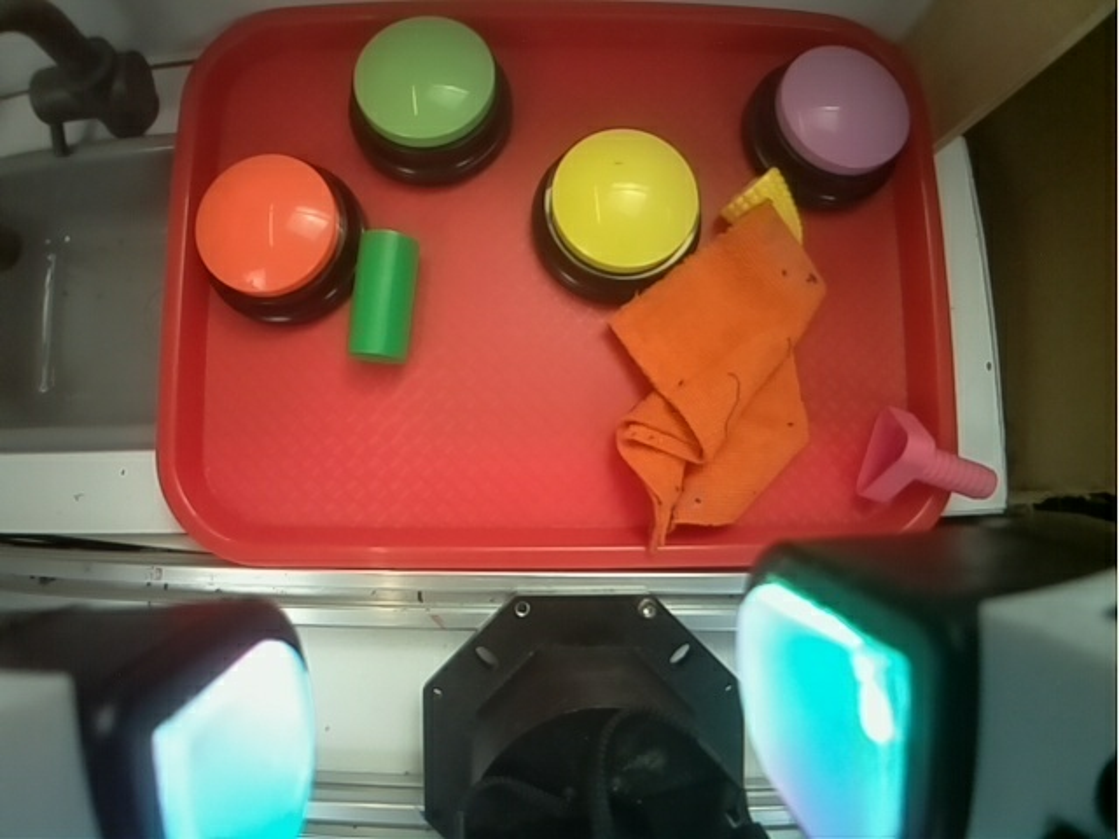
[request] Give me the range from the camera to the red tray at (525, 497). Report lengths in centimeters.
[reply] 29.1 centimeters
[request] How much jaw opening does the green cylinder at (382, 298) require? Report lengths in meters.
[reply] 0.028 meters
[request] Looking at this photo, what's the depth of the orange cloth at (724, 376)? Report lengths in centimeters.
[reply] 26.9 centimeters
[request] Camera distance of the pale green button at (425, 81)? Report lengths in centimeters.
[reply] 27.5 centimeters
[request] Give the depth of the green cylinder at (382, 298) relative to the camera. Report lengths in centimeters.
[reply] 27.1 centimeters
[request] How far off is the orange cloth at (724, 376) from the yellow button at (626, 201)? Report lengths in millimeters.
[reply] 93 millimeters
